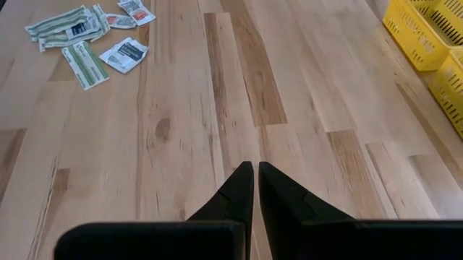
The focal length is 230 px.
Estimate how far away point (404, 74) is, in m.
0.352
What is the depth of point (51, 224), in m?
0.219
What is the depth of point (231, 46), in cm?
35.7
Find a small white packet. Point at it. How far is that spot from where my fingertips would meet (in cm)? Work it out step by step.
Where the fingertips would meet: pixel (258, 169), depth ≈ 10.9 cm
Small white packet: pixel (121, 22), depth ≈ 36.4 cm
Ahead = object depth − fingertip depth = 36.4 − 10.9 = 25.5 cm
Right of the fingertips ≈ -19.1 cm
Down from the fingertips ≈ -18.7 cm
Total distance = √(ahead² + right² + down²) = √(25.5² + (-19.1)² + (-18.7)²) = 36.9 cm
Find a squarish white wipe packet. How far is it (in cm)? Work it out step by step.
Location: (126, 54)
Edge pixels: (111, 65), (141, 44)
Apparent span = √((141 − 111)² + (65 − 44)²) = 37 px
Real span ≈ 5.4 cm
Depth = focal length × real span / apparent span = 230 × 5.4 / 37 = 33.6 cm
